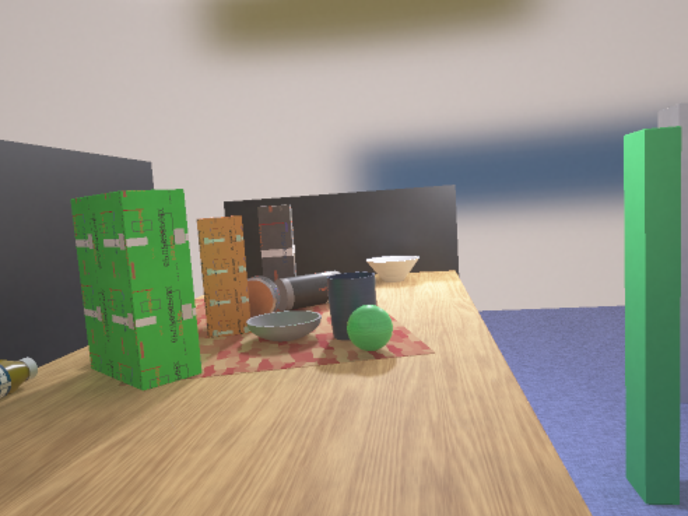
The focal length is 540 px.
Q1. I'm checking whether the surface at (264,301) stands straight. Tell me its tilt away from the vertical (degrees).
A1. 0

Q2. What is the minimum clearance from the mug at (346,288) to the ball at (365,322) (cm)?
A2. 2.9

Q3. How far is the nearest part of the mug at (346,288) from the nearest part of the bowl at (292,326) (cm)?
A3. 1.7

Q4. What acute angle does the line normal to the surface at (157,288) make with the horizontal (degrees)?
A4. 0

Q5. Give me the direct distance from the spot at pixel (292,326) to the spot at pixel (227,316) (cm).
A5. 16.0

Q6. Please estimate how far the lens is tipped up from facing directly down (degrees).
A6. 85

